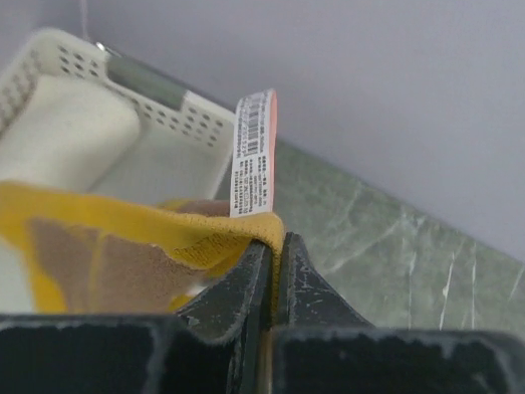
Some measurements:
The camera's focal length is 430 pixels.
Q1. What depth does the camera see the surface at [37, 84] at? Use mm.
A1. 437 millimeters, roughly.

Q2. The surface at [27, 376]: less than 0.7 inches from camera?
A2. no

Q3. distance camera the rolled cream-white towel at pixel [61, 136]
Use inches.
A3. It's 15.9 inches away.

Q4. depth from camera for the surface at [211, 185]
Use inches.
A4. I'd say 19.1 inches.

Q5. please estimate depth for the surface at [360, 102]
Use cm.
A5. 45.1 centimeters or so.

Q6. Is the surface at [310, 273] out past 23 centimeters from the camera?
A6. no

